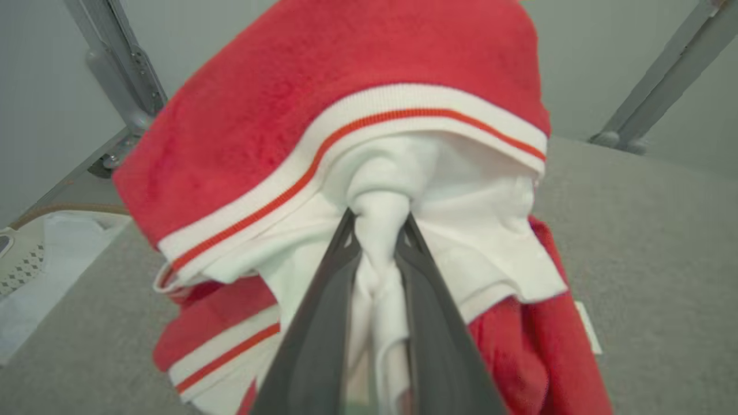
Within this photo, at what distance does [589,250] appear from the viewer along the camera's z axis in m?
0.18

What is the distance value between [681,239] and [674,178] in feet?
0.33

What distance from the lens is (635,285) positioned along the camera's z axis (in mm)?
168

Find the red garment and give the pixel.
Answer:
(346, 75)

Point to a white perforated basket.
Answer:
(23, 261)

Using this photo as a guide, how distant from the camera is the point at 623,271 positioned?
17.4cm

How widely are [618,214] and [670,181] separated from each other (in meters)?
0.10

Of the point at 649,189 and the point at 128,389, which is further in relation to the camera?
the point at 649,189

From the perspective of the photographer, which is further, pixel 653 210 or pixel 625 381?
pixel 653 210

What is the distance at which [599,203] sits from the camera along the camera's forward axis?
21.7 centimetres

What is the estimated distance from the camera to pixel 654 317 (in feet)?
0.51

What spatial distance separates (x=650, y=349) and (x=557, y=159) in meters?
0.17

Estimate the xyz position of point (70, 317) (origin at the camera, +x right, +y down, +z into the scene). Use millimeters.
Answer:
(-169, 67, 149)

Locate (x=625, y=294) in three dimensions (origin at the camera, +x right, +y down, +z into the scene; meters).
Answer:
(0.155, 0.057, 0.163)

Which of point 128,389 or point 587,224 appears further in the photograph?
point 587,224

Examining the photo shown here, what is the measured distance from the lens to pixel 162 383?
0.417 ft

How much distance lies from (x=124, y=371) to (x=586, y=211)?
0.30m

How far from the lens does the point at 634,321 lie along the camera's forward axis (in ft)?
0.50

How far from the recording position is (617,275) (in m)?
0.17
